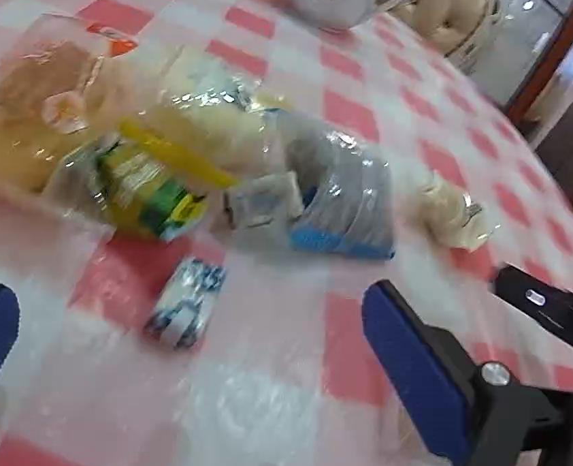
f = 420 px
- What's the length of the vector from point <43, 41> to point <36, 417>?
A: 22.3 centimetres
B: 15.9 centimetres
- B
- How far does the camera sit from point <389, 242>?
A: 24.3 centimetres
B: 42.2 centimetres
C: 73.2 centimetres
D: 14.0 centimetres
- A
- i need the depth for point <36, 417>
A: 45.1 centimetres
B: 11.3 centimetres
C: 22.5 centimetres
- B
